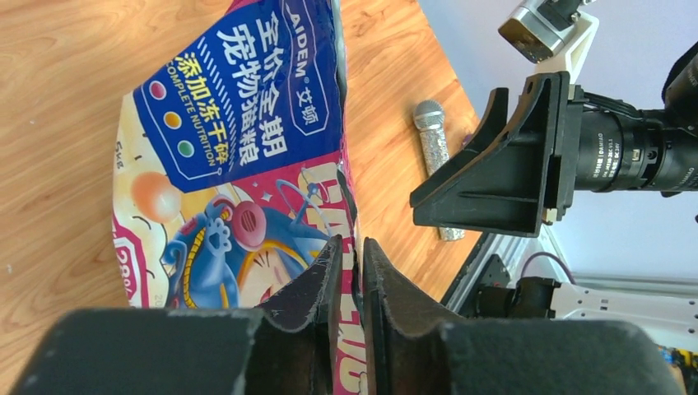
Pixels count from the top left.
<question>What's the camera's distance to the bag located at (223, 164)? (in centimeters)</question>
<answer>about 24.2 cm</answer>
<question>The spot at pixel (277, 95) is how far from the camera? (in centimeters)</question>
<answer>about 20.0 cm</answer>
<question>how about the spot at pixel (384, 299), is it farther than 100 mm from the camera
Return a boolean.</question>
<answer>false</answer>
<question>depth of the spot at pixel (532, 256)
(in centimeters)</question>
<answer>about 76.8 cm</answer>
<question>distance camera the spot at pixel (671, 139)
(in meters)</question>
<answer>about 0.227 m</answer>
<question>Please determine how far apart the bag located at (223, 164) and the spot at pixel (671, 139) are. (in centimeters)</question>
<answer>about 29.4 cm</answer>
